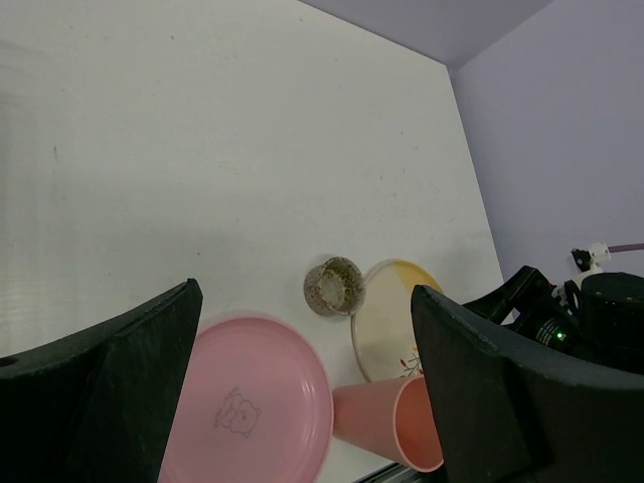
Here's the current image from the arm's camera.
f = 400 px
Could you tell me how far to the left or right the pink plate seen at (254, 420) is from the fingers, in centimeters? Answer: The lateral shift required before the jaws line up with the pink plate seen at (254, 420) is 6.3 cm left.
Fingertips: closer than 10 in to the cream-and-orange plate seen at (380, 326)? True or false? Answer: false
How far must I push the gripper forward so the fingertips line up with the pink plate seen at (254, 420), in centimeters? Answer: The along-axis distance from the fingertips to the pink plate seen at (254, 420) works out to 3.6 cm.
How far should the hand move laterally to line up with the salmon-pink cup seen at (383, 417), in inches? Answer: Lining my fingers up with the salmon-pink cup seen at (383, 417) takes a sideways move of 2.6 in right.
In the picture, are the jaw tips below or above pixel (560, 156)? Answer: The jaw tips appear below pixel (560, 156) in the picture.
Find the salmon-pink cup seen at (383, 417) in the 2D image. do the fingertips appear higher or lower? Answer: In the 2D image, the fingertips appear higher than the salmon-pink cup seen at (383, 417).
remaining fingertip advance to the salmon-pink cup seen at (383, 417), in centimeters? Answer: The salmon-pink cup seen at (383, 417) lies ahead of the gripper tips, along the gripper axis, by 2.9 cm.
